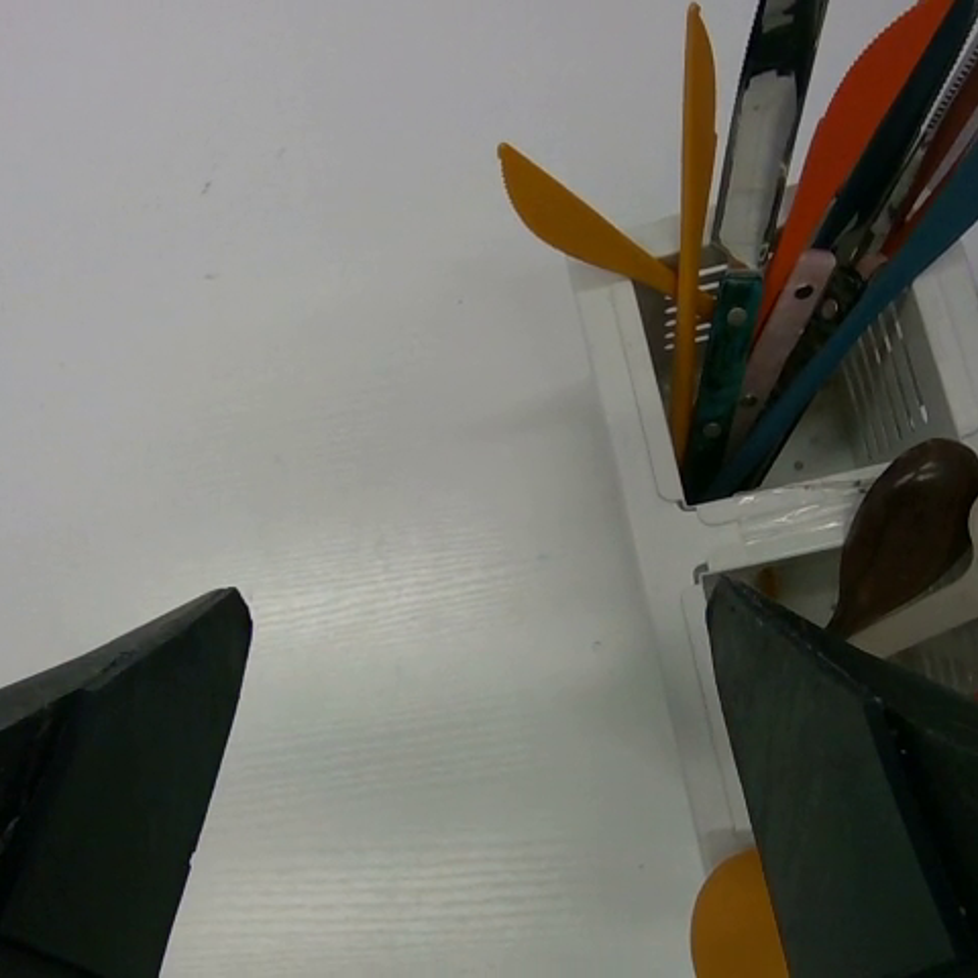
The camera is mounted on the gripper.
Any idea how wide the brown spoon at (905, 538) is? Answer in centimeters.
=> 2.8 centimeters or so.
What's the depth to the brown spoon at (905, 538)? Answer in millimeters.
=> Around 203 millimeters.
